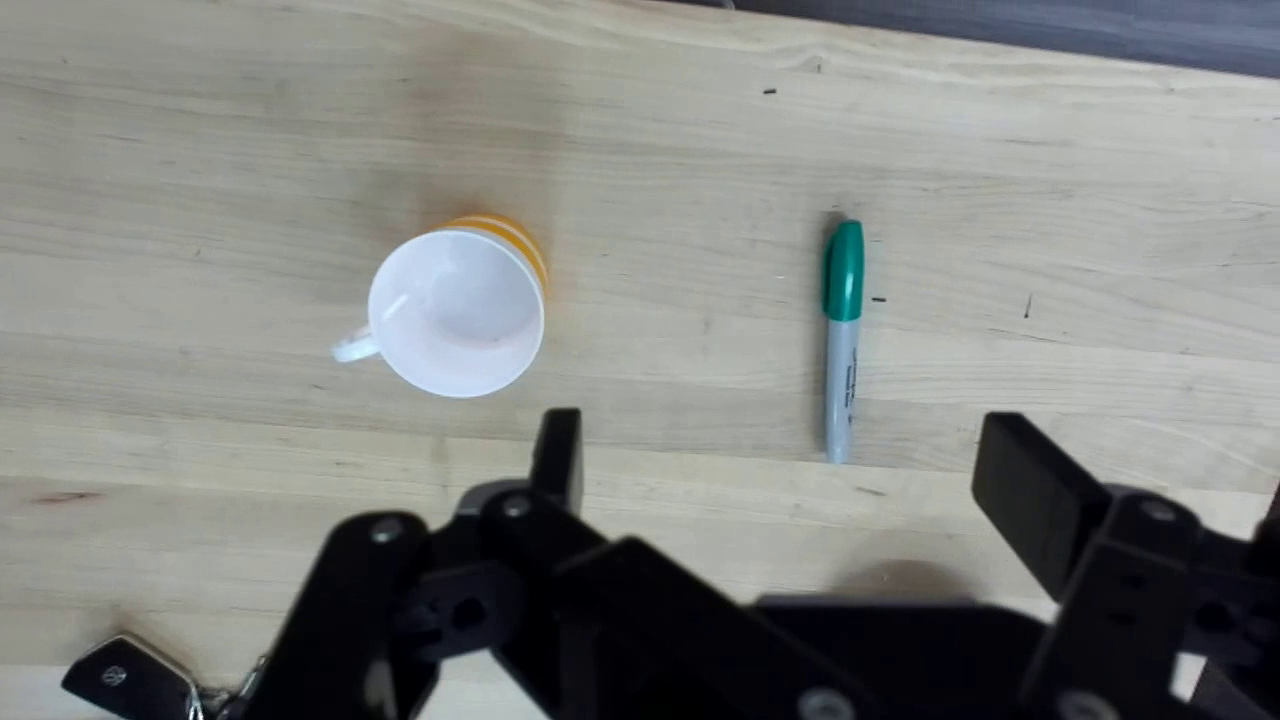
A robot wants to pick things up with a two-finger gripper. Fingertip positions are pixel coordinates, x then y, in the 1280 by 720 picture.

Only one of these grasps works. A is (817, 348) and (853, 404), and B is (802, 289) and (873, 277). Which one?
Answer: B

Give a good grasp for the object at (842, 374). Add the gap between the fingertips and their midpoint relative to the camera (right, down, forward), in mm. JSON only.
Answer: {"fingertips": [[805, 347], [870, 343]], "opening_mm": 36, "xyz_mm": [108, -9, 406]}

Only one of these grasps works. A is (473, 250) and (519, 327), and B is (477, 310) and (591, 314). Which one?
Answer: B

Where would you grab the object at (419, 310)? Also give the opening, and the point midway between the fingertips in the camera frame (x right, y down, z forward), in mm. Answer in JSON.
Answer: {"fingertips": [[386, 239], [543, 360]], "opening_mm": 90, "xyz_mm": [-82, -28, 344]}

